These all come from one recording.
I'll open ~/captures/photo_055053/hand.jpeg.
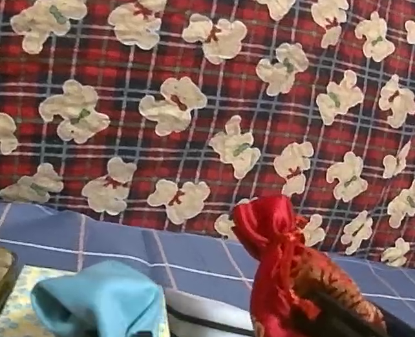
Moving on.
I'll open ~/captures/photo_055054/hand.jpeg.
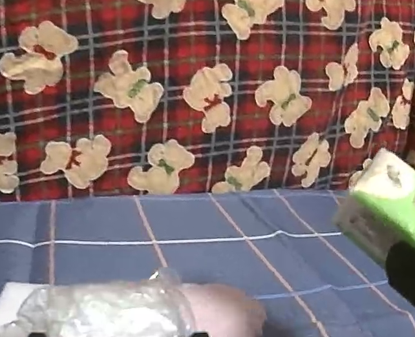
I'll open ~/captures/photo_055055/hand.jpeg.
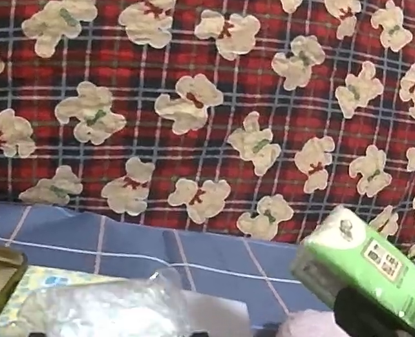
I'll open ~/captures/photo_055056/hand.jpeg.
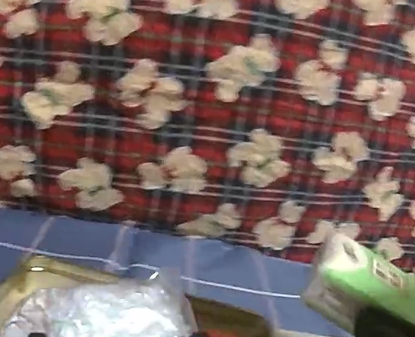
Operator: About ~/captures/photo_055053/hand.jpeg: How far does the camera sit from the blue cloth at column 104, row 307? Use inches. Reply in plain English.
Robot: The distance between the camera and the blue cloth at column 104, row 307 comes out to 4.1 inches.
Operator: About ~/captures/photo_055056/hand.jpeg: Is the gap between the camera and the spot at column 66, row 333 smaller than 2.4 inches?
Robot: Nope.
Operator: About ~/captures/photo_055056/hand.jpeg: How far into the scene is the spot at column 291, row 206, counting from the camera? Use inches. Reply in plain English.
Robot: By my estimate, the spot at column 291, row 206 is 19.7 inches from the camera.
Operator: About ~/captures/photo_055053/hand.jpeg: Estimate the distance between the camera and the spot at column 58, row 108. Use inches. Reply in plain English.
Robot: The camera sees the spot at column 58, row 108 at a depth of 16.0 inches.
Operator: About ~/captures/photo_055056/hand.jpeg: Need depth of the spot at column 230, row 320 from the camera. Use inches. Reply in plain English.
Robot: The spot at column 230, row 320 sits 11.4 inches from the camera.
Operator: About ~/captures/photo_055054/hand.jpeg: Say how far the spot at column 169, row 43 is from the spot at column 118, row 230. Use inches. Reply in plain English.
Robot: The direct distance between the spot at column 169, row 43 and the spot at column 118, row 230 works out to 7.9 inches.
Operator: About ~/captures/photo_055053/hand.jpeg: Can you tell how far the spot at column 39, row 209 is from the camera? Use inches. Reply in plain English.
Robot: Measured from the camera, the spot at column 39, row 209 is 16.7 inches away.
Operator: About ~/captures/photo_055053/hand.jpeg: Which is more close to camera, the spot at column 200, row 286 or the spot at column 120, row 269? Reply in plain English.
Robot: Depth-wise, of the spot at column 200, row 286 and the spot at column 120, row 269, the nearer is the spot at column 120, row 269.
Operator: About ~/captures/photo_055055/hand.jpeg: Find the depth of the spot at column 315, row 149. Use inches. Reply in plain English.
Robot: The distance from the camera to the spot at column 315, row 149 is 20.2 inches.
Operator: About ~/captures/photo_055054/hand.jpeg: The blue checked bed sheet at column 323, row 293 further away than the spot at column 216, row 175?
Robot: Nope.
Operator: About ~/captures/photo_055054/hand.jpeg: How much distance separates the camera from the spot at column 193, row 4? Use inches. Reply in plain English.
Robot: The z-distance from the camera to the spot at column 193, row 4 is 15.7 inches.
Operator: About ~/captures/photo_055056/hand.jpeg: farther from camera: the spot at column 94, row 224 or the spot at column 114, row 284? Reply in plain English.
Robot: Measured from the camera, the farther of the spot at column 94, row 224 and the spot at column 114, row 284 is the spot at column 94, row 224.
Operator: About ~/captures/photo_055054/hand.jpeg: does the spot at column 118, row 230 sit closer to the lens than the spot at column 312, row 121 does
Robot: Yep.
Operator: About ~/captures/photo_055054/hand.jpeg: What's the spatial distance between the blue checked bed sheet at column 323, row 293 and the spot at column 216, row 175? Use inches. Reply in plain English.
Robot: A string stretched from the blue checked bed sheet at column 323, row 293 to the spot at column 216, row 175 would measure 8.5 inches.
